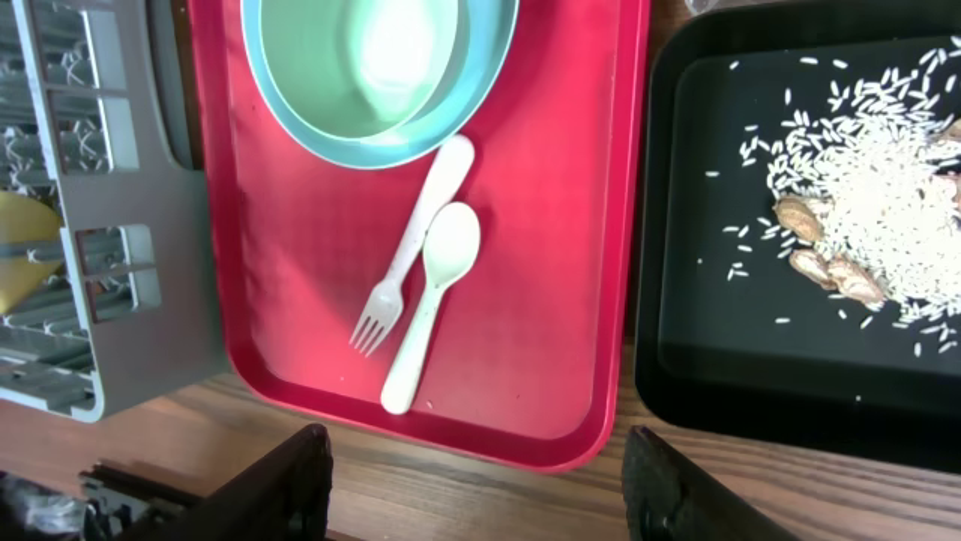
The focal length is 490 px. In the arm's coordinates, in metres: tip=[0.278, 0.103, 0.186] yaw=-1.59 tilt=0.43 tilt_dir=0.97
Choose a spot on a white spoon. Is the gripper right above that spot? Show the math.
White spoon: pixel (452, 245)
Spot straight below the gripper: (600, 270)
Error right in the picture ≈ -0.087 m
Error up in the picture ≈ 0.009 m
Picture right, in the arm's axes = (cos(yaw), sin(yaw)) = (cos(-1.59), sin(-1.59)) = (-0.019, -1.000)
Picture up, in the arm's axes = (-sin(yaw), cos(yaw)) = (1.000, -0.019)
Move = error right × picture right + error up × picture up = -0.087 × (-0.019, -1.000) + 0.009 × (1.000, -0.019) = (0.011, 0.087) m
Target = tip + move = (0.278, 0.103) + (0.011, 0.087) = (0.289, 0.190) m
Distance to move = √(0.011² + 0.087²) = 0.088 m
Lined up (within 0.02 m)? 0.088 ≥ 0.02, so no
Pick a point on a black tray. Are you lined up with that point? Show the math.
Black tray: pixel (826, 388)
Spot straight below the gripper: (600, 270)
Error right in the picture ≈ 0.114 m
Error up in the picture ≈ -0.051 m
Picture right, in the arm's axes = (cos(yaw), sin(yaw)) = (cos(-1.59), sin(-1.59)) = (-0.019, -1.000)
Picture up, in the arm's axes = (-sin(yaw), cos(yaw)) = (1.000, -0.019)
Move = error right × picture right + error up × picture up = 0.114 × (-0.019, -1.000) + (-0.051) × (1.000, -0.019) = (-0.053, -0.113) m
Target = tip + move = (0.278, 0.103) + (-0.053, -0.113) = (0.225, -0.010) m
Distance to move = √((-0.053)² + (-0.113)²) = 0.125 m
Lined up (within 0.02 m)? 0.125 ≥ 0.02, so no
